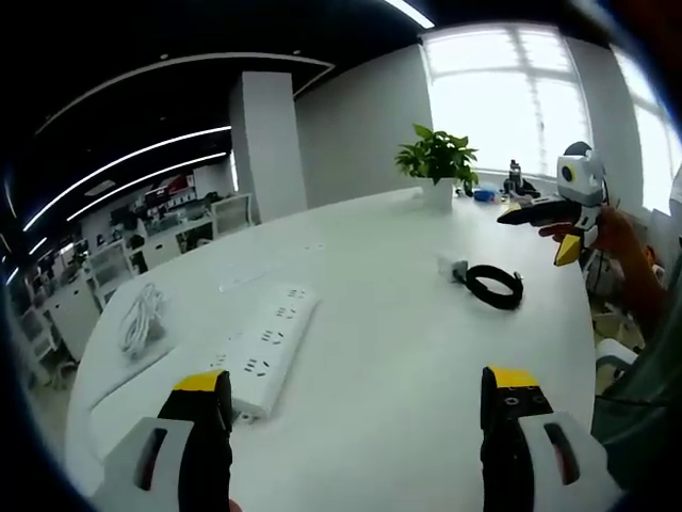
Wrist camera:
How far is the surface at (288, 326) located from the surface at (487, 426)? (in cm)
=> ~22.6 cm.
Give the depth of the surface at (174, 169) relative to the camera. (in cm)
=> ~373.0 cm.
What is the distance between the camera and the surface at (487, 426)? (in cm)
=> ~6.3 cm.
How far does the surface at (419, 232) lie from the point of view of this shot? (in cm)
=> ~58.3 cm.
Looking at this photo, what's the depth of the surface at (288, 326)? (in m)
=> ~0.249 m.
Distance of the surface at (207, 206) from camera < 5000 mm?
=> Yes.
